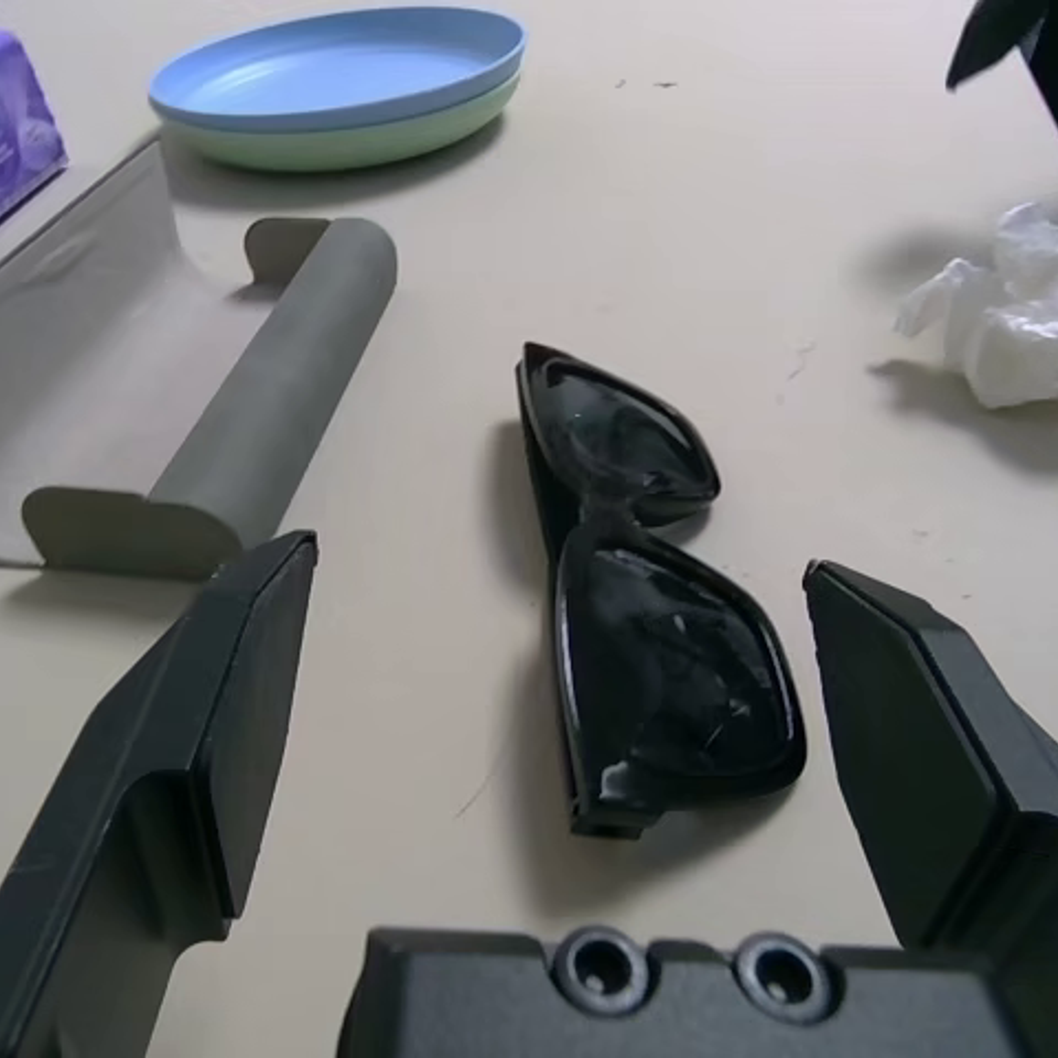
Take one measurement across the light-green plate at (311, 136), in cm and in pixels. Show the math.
Real size: about 13.9 cm
Endpoints: (199, 152), (499, 112)
Apparent size = sqrt((499 - 199)^2 + (152 - 112)^2) = 303 px
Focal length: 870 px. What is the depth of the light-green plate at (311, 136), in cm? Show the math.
Distance = focal length * real size / apparent size = 870 * 13.9 / 303 = 39.9 cm
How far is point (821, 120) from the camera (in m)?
0.412
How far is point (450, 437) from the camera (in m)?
0.248
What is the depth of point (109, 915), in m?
0.071
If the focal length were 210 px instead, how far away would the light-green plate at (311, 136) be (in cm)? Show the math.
Distance = focal length * real size / apparent size = 210 * 13.9 / 303 = 9.6 cm
